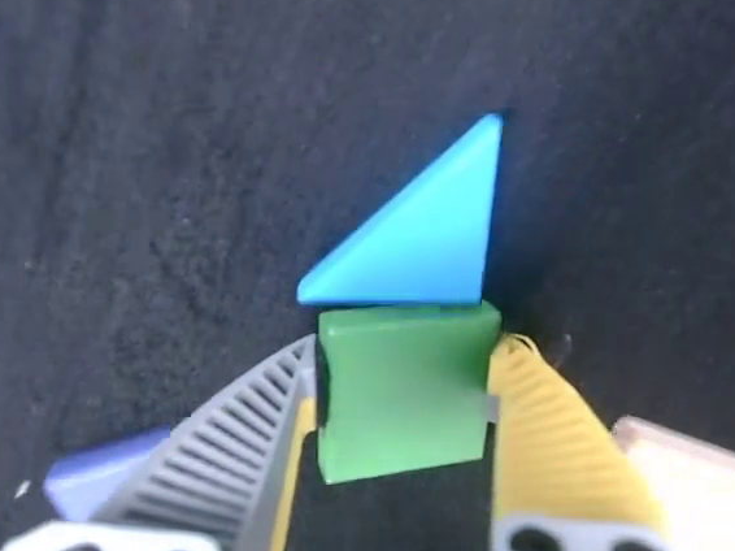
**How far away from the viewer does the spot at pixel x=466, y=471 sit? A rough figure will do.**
around 13 cm

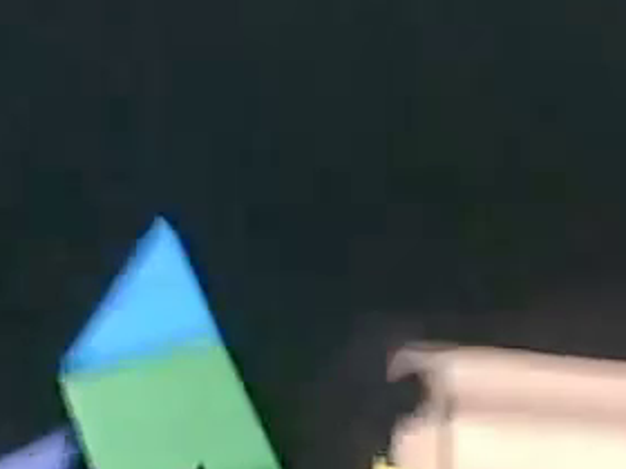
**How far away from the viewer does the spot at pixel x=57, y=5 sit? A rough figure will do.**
around 30 cm

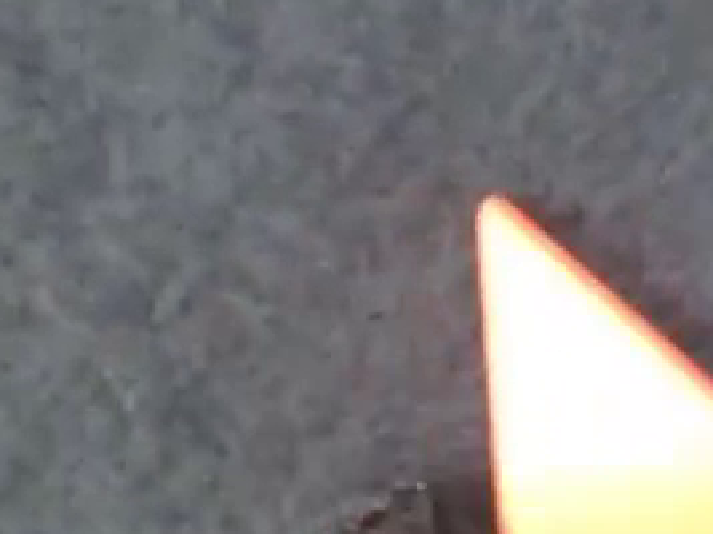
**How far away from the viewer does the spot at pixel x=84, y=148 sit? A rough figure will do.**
around 11 cm

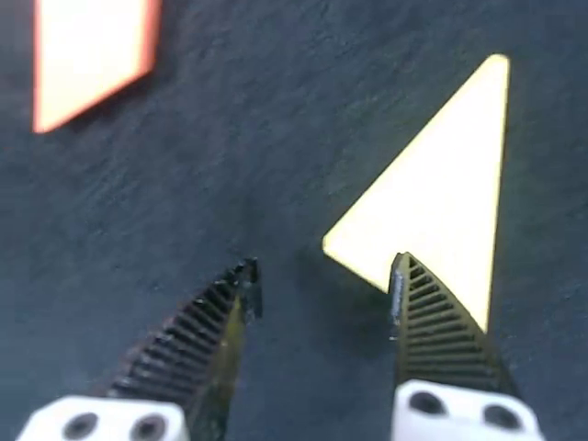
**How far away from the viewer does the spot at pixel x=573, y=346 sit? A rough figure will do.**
around 16 cm

